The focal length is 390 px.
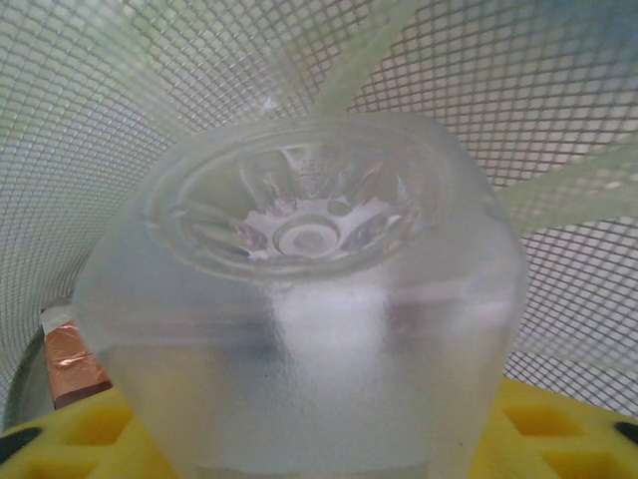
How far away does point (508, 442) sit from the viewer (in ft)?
0.193

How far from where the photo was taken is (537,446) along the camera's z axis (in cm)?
5.7

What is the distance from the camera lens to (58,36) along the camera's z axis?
0.080 metres

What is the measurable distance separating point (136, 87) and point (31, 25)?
27 millimetres

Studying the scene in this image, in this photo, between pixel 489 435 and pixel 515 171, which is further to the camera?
pixel 515 171

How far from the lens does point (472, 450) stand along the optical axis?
0.059m

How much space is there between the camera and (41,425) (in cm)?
6.5

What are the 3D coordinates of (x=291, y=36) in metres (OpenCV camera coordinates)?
(-0.007, -0.047, 0.091)

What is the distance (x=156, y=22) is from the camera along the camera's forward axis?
3.24 inches

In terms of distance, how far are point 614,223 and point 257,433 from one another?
0.096 meters

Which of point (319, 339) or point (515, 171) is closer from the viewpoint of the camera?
point (319, 339)

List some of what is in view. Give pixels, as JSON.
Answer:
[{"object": "clear bottle", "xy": [309, 299]}]

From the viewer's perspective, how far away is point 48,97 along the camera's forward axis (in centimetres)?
9.4

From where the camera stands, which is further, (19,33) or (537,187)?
(537,187)

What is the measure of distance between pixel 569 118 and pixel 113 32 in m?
0.102

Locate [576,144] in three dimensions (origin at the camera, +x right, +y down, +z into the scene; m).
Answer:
(0.059, -0.022, 0.089)

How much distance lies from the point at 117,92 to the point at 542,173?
0.111 m

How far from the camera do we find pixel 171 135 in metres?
0.123
